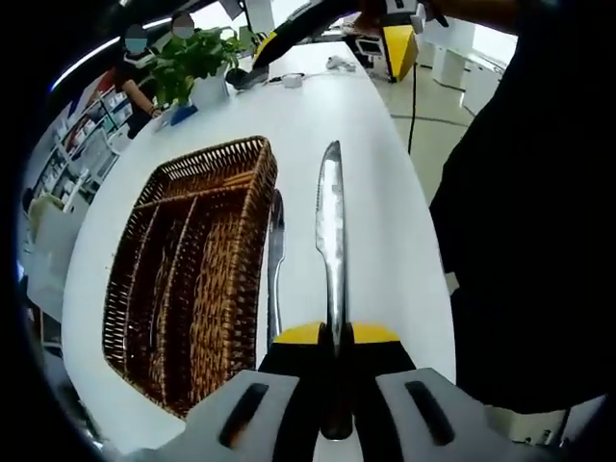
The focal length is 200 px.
depth of the surface at <175, 157>
Answer in centimeters. Roughly is fine. Don't use digits. Answer: Thirty-six centimetres
depth of the surface at <341, 115>
Answer in centimeters. Roughly is fine. Don't use digits. Answer: Thirty-five centimetres
depth of the surface at <398, 168>
Answer in centimeters. Roughly is fine. Don't use digits. Answer: Twenty-six centimetres
depth of the surface at <439, 115>
Answer in centimeters. Roughly is fine. Don't use digits. Answer: One hundred fifty-six centimetres
depth of the surface at <204, 264>
Answer in centimeters. Roughly is fine. Don't use digits. Answer: Twenty-one centimetres
depth of the surface at <242, 144>
Answer in centimeters. Roughly is fine. Don't use digits. Answer: Twenty-six centimetres
is the surface at <300, 114> further away than 80 centimetres from cam
Answer yes or no. Answer: No
Could you work out the distance between the surface at <439, 115> and the surface at <398, 168> in centimeters? Roughly is fine. Don't use digits. Answer: Two hundred one centimetres
